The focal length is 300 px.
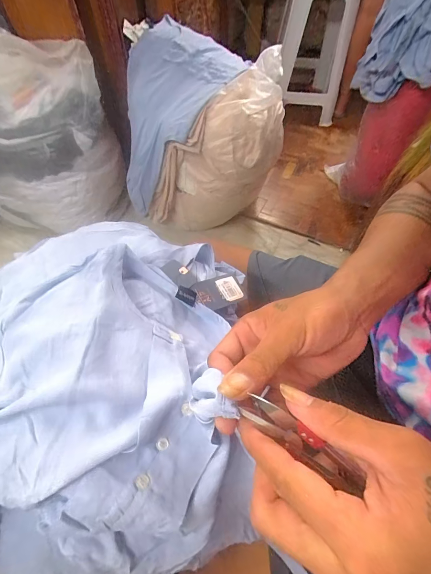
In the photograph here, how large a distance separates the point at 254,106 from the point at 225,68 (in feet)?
0.58

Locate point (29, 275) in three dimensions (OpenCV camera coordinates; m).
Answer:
(-0.243, -0.015, 0.393)

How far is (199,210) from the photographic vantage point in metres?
1.17

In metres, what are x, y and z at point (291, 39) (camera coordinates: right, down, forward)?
(0.359, -1.164, 1.413)

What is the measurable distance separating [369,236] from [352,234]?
1.06 meters

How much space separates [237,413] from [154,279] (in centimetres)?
21.1

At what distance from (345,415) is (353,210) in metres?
1.39

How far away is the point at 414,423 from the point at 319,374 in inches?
4.61

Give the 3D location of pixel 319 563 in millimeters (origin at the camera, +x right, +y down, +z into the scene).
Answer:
(52, 137, 149)

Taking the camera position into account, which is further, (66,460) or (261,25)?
(261,25)

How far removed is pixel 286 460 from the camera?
0.17m

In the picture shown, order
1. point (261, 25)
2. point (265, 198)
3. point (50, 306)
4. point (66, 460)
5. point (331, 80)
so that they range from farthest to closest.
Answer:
point (261, 25) > point (331, 80) > point (265, 198) > point (50, 306) > point (66, 460)

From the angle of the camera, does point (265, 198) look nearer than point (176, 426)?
No

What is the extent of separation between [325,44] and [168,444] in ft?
7.73

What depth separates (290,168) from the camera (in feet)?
5.04

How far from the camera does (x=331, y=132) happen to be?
1.65 metres

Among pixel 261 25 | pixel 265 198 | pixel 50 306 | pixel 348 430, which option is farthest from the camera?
pixel 261 25

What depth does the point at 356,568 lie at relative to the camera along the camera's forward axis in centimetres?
13.0

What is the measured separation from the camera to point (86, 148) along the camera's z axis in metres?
1.01

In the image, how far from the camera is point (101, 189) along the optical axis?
114.4 cm

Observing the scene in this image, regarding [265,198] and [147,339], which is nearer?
[147,339]

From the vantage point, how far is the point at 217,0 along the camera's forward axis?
152.9 centimetres

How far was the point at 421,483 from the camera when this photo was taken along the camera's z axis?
0.482ft
